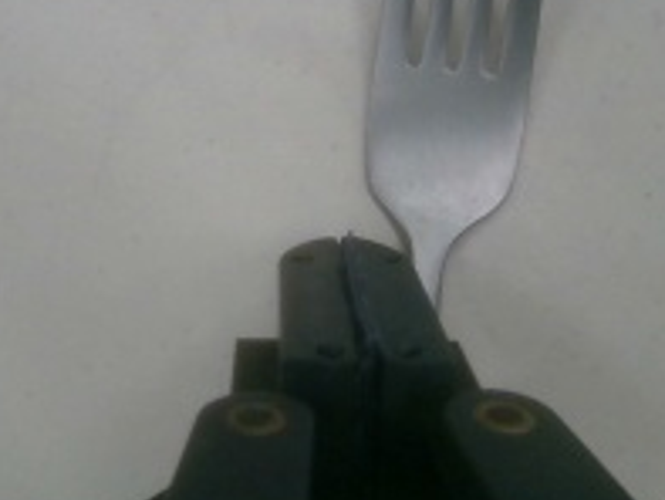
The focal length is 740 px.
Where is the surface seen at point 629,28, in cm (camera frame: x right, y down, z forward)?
(4.6, -3.4, 11.7)

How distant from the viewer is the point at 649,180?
11.4 cm

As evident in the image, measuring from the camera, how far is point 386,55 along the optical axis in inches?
4.68

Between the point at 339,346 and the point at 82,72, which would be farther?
the point at 82,72

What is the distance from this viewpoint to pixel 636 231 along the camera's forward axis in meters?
0.114

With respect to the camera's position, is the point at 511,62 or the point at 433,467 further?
the point at 511,62

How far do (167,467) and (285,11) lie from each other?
0.252 feet

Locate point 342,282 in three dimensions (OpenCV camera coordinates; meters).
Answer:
(0.001, 0.004, 0.089)

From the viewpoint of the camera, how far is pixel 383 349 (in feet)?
0.252

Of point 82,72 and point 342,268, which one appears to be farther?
point 82,72

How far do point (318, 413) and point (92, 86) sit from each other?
0.076 meters

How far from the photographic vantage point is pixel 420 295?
87 millimetres

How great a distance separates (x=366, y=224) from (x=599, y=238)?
3.5 centimetres

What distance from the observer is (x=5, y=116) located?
0.404ft

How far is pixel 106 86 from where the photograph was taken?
0.122 m

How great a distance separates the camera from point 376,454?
7.8cm

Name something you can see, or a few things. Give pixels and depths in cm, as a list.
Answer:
- fork (443, 96): 11.7 cm

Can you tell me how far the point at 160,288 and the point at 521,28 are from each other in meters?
0.071
